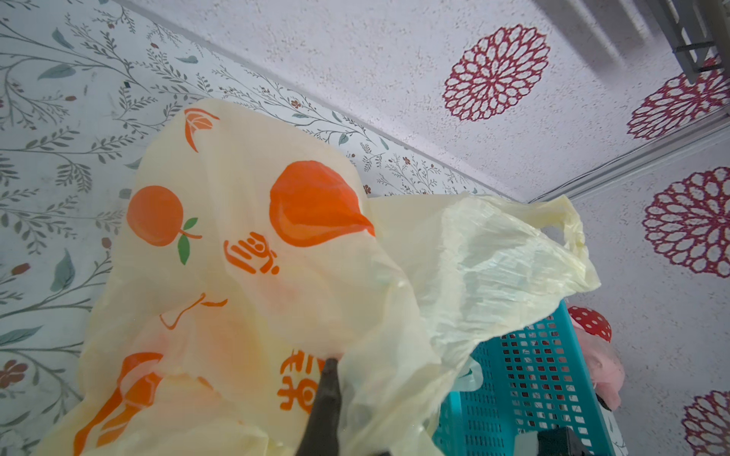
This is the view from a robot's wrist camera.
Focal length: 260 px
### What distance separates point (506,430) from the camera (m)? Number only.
0.364

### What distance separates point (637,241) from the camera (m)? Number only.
0.607

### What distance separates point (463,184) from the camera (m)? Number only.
0.605

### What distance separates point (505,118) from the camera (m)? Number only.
0.540

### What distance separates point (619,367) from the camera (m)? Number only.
0.431

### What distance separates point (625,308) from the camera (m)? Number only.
0.596

